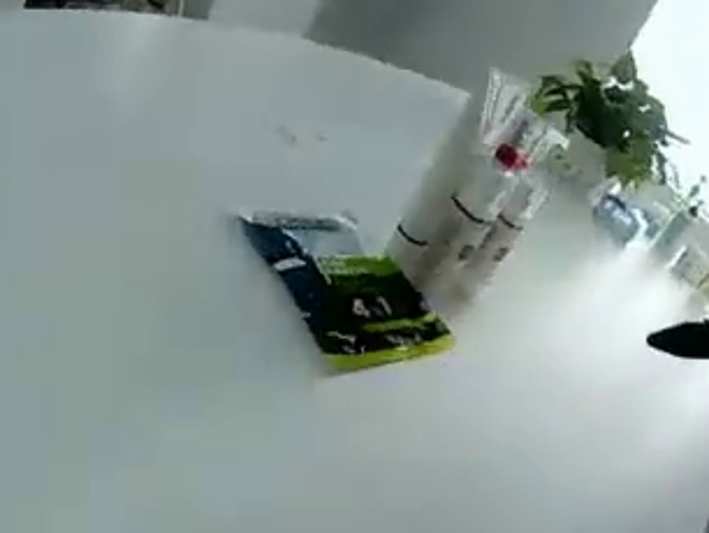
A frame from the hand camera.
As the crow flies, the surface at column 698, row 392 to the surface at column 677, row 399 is eleven centimetres.
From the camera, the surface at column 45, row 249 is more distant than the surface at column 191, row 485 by seven centimetres.
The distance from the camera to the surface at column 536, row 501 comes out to twenty-seven centimetres.
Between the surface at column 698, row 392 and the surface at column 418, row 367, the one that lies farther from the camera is the surface at column 698, row 392.
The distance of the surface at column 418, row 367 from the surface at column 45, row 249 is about twenty-five centimetres.
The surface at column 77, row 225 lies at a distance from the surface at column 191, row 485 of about nineteen centimetres.
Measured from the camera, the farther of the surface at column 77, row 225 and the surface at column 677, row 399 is the surface at column 677, row 399.
